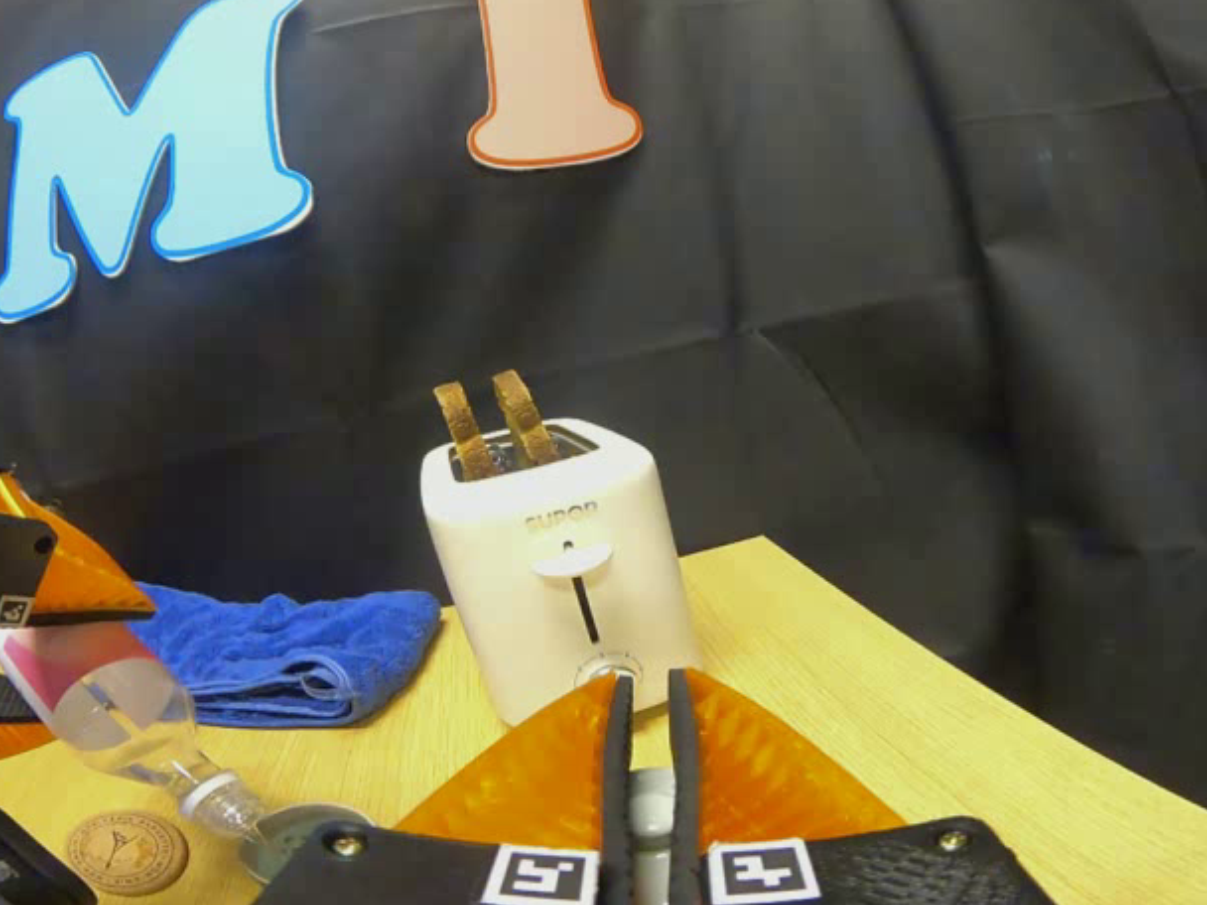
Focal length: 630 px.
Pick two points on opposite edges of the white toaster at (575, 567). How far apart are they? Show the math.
Real size ≈ 11.4 cm
Edge pixels: (453, 597), (672, 545)
Apparent size = √((672 - 453)² + (597 - 545)²) = 225 px
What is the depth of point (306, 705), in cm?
31.8
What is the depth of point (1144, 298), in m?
0.341
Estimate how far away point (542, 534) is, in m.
0.286
